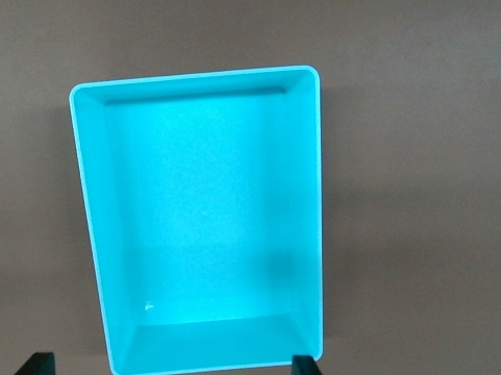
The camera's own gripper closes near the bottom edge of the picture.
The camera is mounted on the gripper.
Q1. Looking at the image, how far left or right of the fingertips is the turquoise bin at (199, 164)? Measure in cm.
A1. right by 0.9 centimetres

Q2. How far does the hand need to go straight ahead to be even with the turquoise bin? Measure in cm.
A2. 28.7 centimetres

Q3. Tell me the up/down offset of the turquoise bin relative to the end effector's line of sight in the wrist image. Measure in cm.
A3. up by 8.5 centimetres

